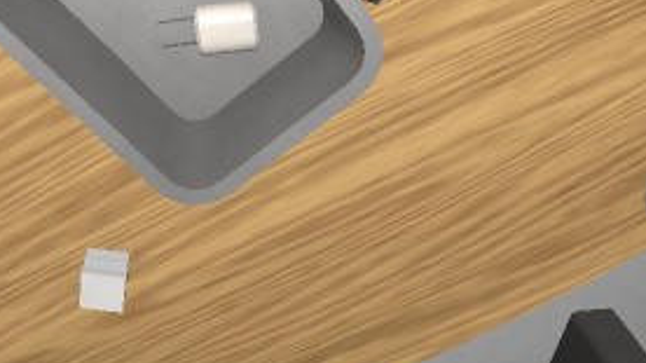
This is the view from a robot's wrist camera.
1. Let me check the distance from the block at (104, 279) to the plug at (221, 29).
162 millimetres
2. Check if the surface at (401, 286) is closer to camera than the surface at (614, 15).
No
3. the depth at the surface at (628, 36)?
337 millimetres
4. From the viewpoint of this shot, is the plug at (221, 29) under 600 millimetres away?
Yes
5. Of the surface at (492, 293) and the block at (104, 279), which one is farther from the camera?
The surface at (492, 293)
